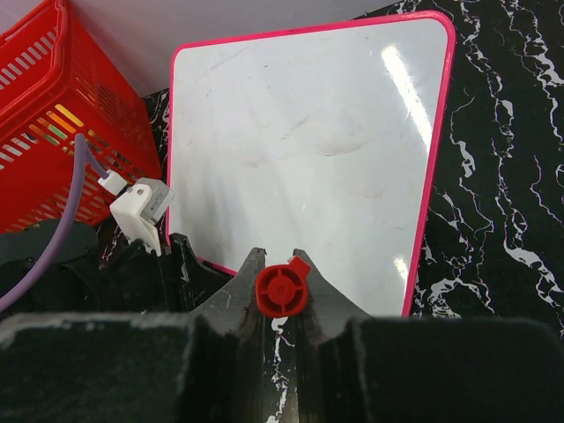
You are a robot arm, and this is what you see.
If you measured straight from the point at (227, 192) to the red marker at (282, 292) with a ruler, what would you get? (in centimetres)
32.1
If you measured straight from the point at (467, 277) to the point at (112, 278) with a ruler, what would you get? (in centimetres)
34.2
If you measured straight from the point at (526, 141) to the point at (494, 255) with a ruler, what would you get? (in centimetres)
14.0
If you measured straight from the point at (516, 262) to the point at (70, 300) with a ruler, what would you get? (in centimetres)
39.8
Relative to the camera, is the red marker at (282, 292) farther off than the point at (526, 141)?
no
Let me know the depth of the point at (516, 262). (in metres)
0.329
